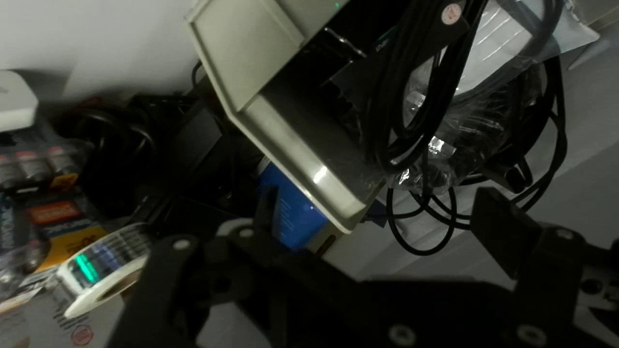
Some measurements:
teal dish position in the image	Not in frame
